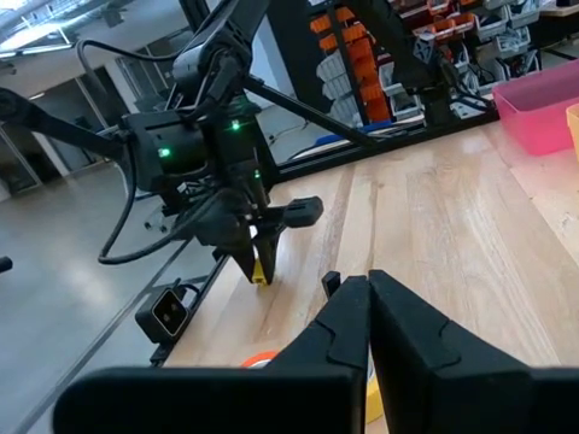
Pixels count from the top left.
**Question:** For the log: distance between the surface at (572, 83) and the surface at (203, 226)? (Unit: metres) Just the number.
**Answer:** 0.628

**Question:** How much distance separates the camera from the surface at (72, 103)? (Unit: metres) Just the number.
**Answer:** 4.492

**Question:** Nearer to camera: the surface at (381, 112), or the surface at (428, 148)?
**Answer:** surface at (428, 148)

